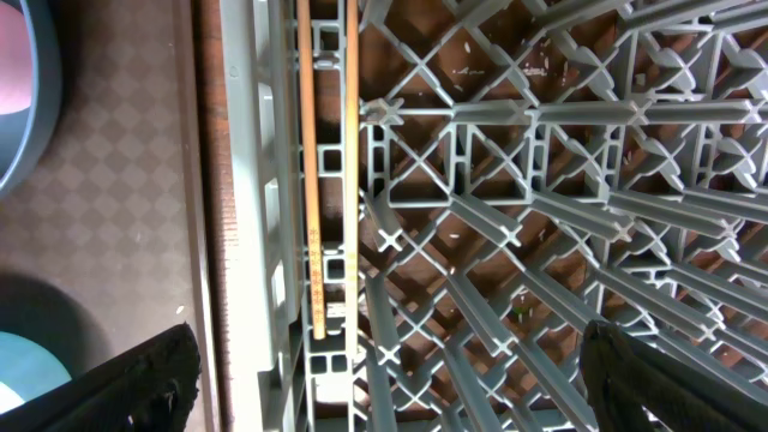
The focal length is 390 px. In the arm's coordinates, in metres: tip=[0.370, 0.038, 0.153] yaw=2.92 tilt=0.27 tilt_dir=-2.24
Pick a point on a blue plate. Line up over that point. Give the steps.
Blue plate: pixel (28, 126)
Spot straight below the gripper: (353, 230)
Gap right in the picture ≈ -0.148 m
Gap up in the picture ≈ 0.058 m
Picture right, in the arm's axes = (cos(yaw), sin(yaw)) = (cos(2.92), sin(2.92)) = (-0.976, 0.220)
Picture up, in the arm's axes = (-sin(yaw), cos(yaw)) = (-0.220, -0.976)
Move = gap right · picture right + gap up · picture up = -0.148 · (-0.976, 0.220) + 0.058 · (-0.220, -0.976) = (0.132, -0.089) m
Goal = tip + move = (0.370, 0.038) + (0.132, -0.089) = (0.502, -0.051) m
Length of the move = √(0.132² + (-0.089)²) = 0.159 m
Lined up before moving (within 0.02 m)? 0.159 ≥ 0.02, so no
